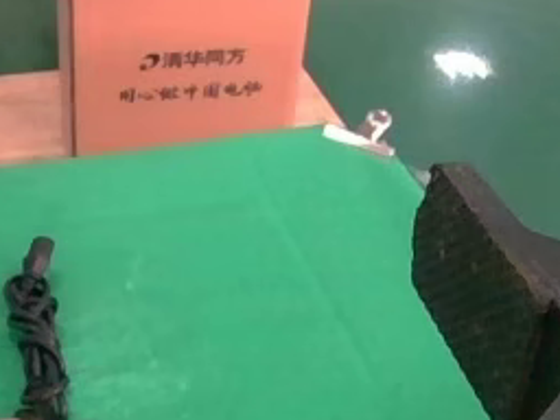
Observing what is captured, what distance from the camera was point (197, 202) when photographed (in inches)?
27.55

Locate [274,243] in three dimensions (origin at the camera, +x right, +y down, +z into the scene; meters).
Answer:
(-0.007, 0.023, 0.671)

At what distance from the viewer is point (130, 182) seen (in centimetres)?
70.6

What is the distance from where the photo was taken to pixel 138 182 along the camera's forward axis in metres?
0.707

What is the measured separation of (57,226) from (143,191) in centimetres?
7.5

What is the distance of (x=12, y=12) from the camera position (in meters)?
1.277

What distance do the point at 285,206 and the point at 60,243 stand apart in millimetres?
166

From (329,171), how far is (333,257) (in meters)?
0.101

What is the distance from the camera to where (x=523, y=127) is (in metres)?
1.121

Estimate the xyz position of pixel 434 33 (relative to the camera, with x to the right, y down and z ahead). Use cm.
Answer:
(19.0, -22.8, 129.3)

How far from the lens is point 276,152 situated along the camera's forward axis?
29.90 inches

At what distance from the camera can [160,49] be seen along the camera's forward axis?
86.9 cm

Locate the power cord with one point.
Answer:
[33,346]

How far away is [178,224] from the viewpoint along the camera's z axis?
2.215 ft
